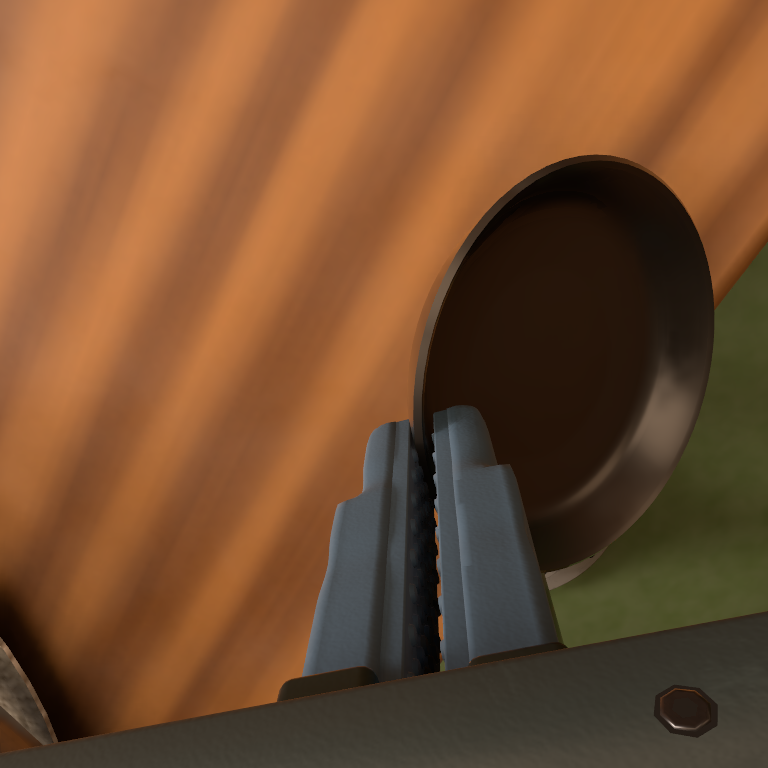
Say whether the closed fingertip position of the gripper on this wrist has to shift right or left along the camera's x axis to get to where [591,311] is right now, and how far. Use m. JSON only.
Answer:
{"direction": "right", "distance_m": 0.046}

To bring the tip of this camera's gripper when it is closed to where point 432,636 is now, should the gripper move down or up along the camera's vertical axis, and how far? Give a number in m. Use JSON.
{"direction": "down", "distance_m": 0.024}

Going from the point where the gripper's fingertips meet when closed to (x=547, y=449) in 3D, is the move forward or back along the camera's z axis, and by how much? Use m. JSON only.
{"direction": "forward", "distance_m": 0.031}

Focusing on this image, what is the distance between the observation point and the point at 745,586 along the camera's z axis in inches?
45.63

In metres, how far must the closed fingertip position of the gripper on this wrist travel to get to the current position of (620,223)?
0.08

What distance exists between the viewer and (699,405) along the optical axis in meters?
0.19

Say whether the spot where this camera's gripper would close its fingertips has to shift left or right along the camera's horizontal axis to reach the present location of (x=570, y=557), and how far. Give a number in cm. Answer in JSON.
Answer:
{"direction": "right", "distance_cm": 3.8}

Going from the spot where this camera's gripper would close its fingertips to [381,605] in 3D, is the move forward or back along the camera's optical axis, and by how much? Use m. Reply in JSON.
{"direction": "back", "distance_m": 0.059}

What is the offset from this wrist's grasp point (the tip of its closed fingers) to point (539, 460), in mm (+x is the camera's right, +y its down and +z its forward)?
(32, 6, 30)

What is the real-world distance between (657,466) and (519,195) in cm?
9.7

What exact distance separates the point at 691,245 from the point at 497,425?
7.1 centimetres

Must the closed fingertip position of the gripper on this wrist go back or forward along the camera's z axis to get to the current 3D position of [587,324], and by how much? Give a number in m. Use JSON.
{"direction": "forward", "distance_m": 0.029}

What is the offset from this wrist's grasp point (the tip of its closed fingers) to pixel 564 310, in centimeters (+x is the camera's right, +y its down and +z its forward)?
(3.7, -3.5, 2.3)

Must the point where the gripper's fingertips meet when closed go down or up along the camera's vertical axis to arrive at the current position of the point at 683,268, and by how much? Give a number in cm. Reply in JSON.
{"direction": "up", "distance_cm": 4.7}

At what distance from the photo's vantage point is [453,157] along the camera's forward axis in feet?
0.66

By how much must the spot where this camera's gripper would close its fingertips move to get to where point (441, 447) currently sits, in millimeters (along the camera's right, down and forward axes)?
(0, -3, -20)

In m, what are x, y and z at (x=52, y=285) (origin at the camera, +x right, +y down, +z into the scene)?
(-0.114, -0.034, 0.224)

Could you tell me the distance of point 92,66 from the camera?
0.20m

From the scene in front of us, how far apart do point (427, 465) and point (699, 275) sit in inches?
3.89

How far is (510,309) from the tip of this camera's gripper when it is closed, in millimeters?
42
